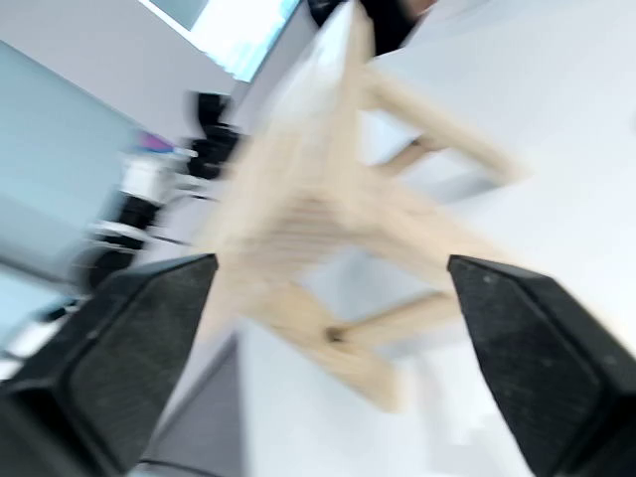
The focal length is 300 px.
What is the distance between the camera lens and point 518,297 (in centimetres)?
6.7

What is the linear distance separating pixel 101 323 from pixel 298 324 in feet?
0.667

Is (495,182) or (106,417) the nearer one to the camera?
(106,417)

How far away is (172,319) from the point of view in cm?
7.5

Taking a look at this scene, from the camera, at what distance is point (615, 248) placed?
21.4cm

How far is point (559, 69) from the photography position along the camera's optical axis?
1.095 ft

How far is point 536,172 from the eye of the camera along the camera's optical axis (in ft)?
0.978

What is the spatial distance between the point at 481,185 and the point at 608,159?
110mm

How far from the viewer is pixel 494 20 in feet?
1.554

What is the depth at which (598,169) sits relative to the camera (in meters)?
0.252

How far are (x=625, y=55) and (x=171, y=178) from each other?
550 mm

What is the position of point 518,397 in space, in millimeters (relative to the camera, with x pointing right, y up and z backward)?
(44, -33, -68)

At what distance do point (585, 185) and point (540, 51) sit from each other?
0.230 m

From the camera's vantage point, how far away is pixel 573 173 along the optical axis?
268 millimetres

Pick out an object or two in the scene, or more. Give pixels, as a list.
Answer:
- stool (328, 220)

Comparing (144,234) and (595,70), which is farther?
(144,234)

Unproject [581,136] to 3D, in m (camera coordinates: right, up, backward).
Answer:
(0.242, 0.108, -0.279)

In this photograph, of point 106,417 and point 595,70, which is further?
point 595,70
